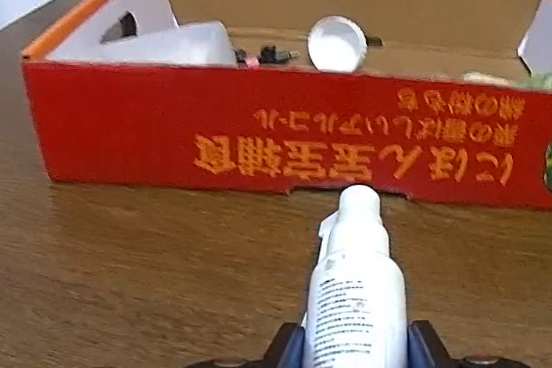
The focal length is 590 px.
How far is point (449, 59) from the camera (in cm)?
46.6
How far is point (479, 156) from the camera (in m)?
0.278
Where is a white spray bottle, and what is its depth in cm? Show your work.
Position in the image: (356, 319)
Edge pixels: (304, 330), (407, 330)
Apparent size = 407 - 304 = 103 px
True size ≈ 2.6 cm
Depth = focal length × true size / apparent size = 590 × 2.6 / 103 = 14.9 cm
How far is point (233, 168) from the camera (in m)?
0.280
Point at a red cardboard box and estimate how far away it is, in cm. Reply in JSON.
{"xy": [345, 146], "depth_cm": 27.3}
